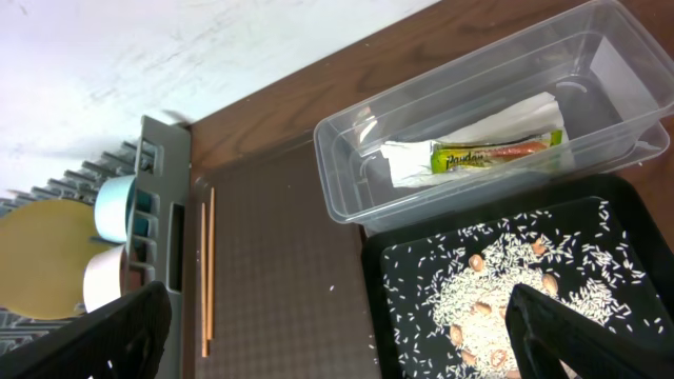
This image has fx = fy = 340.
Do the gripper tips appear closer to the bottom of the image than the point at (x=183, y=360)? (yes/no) no
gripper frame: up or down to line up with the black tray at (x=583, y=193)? down
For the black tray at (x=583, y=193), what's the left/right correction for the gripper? 25.6 cm right
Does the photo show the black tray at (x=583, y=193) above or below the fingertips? above
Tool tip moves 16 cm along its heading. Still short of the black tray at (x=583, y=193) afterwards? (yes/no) yes
